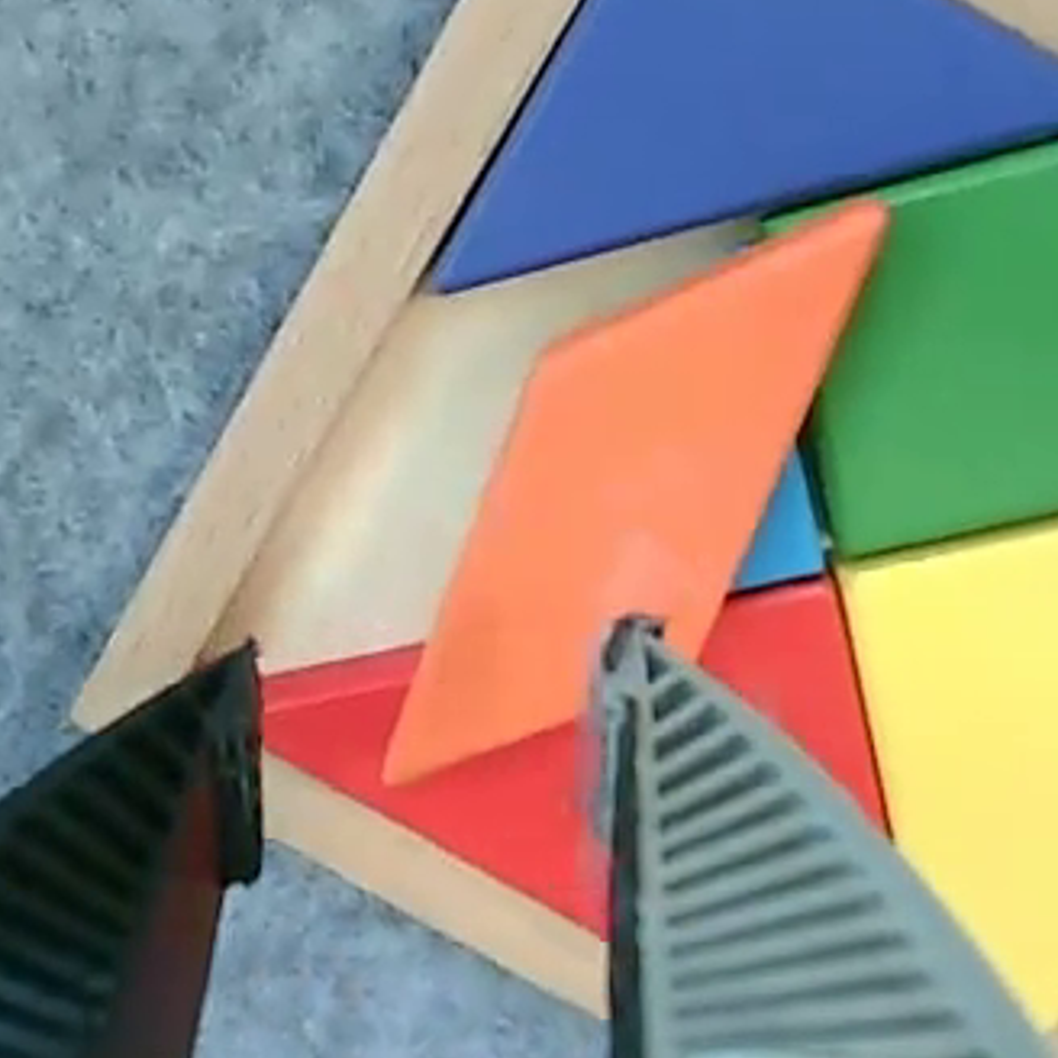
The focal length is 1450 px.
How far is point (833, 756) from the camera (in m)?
0.154
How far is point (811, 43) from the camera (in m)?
0.136
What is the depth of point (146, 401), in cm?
16.4
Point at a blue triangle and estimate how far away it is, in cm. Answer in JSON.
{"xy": [766, 43], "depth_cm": 13.7}
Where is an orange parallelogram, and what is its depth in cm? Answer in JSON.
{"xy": [633, 479], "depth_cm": 14.2}
